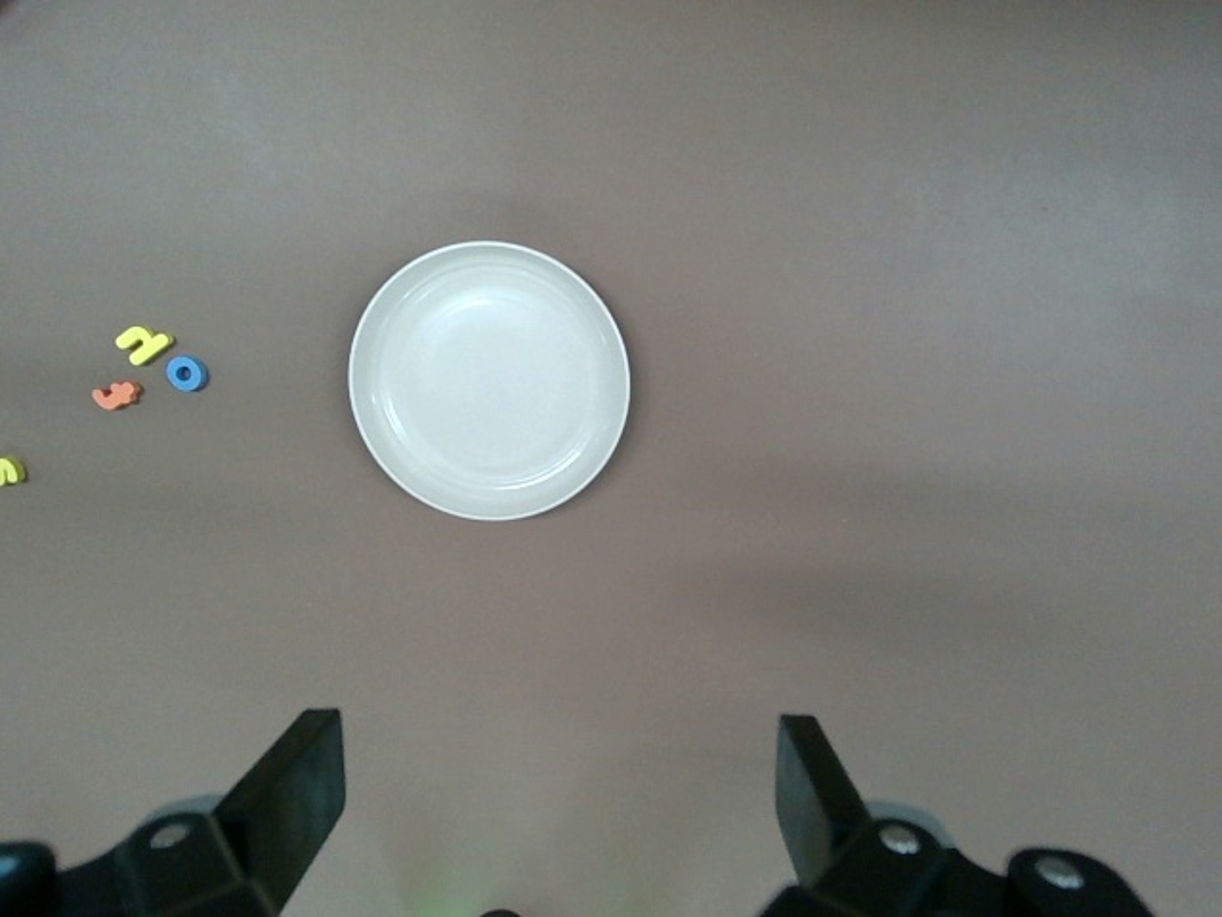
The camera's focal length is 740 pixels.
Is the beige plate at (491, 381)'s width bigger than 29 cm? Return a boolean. false
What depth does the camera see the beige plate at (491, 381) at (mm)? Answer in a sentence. From the lens, the beige plate at (491, 381) is about 544 mm away.
